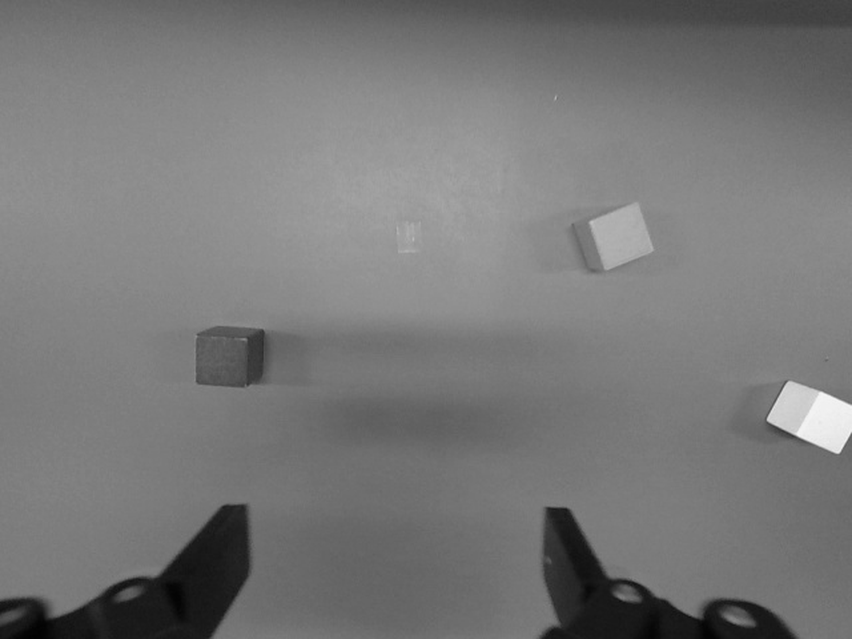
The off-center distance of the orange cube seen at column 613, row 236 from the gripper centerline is 177 millimeters right.
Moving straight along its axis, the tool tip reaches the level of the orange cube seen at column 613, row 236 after 318 millimeters.
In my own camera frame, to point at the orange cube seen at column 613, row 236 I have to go up.
